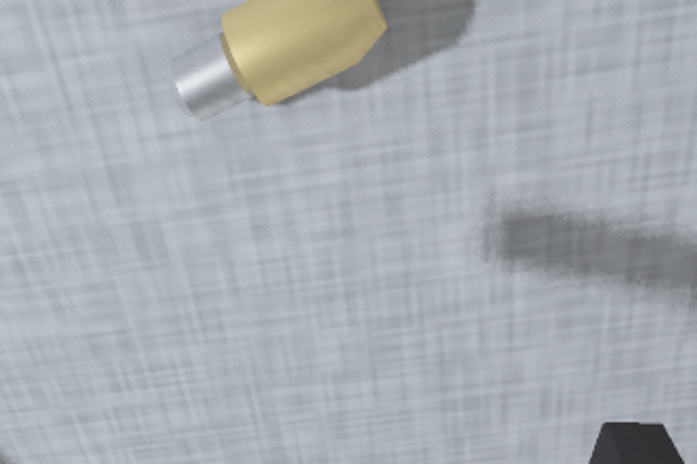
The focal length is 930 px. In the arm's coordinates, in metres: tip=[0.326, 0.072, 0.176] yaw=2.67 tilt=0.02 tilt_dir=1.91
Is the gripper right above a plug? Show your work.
Plug: pixel (281, 42)
Going straight down, the gripper lands at: (230, 129)
Gap right in the picture ≈ 0.009 m
Gap up in the picture ≈ 0.027 m
Picture right, in the arm's axes = (cos(yaw), sin(yaw)) = (cos(2.67), sin(2.67)) = (-0.891, 0.454)
Picture up, in the arm's axes = (-sin(yaw), cos(yaw)) = (-0.454, -0.891)
Move = gap right × picture right + gap up × picture up = 0.009 × (-0.891, 0.454) + 0.027 × (-0.454, -0.891) = (-0.020, -0.020) m
Goal = tip + move = (0.326, 0.072) + (-0.020, -0.020) = (0.306, 0.052) m
Distance to move = √((-0.020)² + (-0.020)²) = 0.028 m
Lined up (within 0.02 m)? 0.028 ≥ 0.02, so no
